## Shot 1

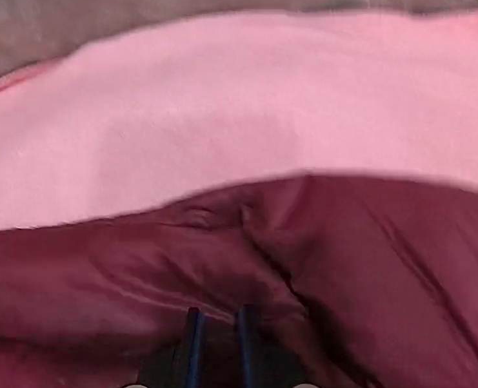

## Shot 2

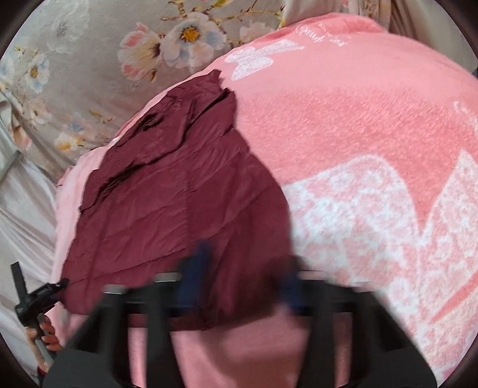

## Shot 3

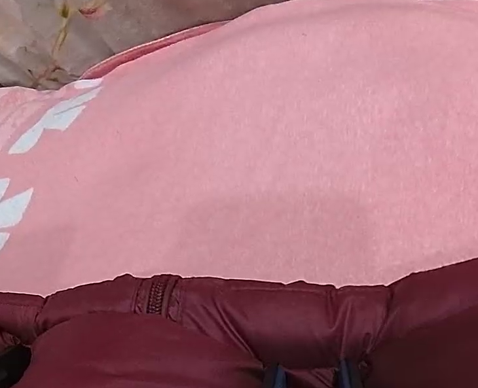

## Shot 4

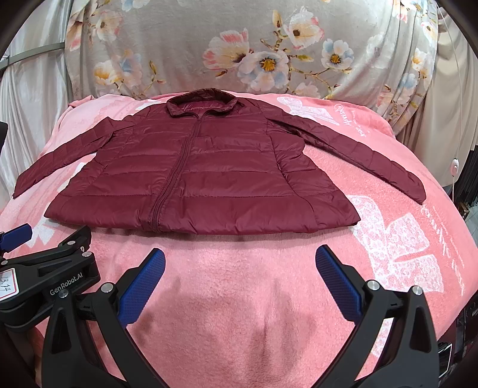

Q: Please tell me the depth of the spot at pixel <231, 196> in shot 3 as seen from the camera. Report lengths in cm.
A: 21.5 centimetres
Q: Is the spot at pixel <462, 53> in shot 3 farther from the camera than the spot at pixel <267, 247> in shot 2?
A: Yep
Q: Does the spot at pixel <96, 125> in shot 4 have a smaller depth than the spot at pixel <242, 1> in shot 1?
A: Nope
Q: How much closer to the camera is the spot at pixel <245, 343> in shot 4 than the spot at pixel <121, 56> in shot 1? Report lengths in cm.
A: 11.2 centimetres
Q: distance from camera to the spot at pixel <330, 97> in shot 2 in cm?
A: 18.2 centimetres
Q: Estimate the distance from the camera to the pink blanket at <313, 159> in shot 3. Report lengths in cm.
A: 20.7 centimetres
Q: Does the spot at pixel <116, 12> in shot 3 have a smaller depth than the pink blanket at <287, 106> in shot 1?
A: Nope
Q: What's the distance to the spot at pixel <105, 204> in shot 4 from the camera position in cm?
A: 20.8 centimetres
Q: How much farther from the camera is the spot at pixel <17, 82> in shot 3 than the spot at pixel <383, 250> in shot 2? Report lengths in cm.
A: 42.6 centimetres
